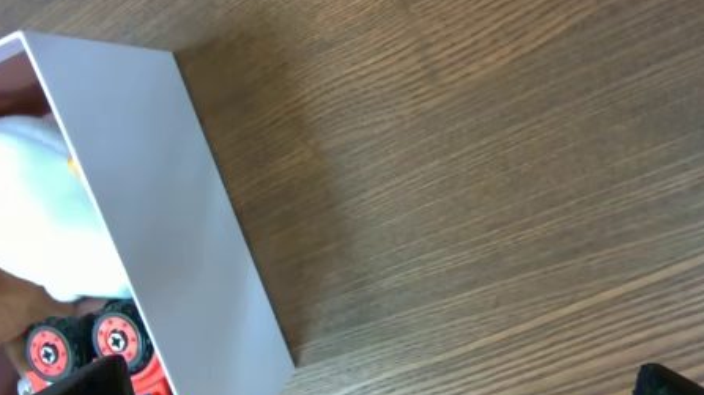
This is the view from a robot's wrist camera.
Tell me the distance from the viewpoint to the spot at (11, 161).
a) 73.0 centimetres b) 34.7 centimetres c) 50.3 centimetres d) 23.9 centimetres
d) 23.9 centimetres
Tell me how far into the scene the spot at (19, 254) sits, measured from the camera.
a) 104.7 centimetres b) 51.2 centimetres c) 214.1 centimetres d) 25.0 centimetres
d) 25.0 centimetres
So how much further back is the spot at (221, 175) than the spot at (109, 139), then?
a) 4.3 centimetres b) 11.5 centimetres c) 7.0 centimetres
c) 7.0 centimetres
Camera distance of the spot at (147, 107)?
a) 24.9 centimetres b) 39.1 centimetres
a) 24.9 centimetres
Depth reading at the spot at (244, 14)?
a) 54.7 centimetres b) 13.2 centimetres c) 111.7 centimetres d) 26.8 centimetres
d) 26.8 centimetres
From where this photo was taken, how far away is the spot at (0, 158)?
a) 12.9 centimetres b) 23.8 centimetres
b) 23.8 centimetres
